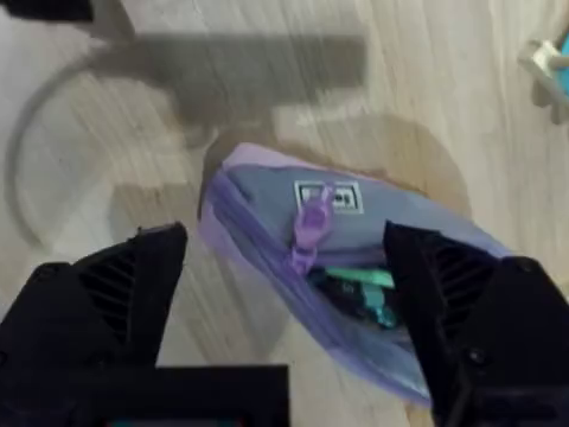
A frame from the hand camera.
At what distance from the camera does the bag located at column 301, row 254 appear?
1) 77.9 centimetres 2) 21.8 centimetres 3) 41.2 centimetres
2
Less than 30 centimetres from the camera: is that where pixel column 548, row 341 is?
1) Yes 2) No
1
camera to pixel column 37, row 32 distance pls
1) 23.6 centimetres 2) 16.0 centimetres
1
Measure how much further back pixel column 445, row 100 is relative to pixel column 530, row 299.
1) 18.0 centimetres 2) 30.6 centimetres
1
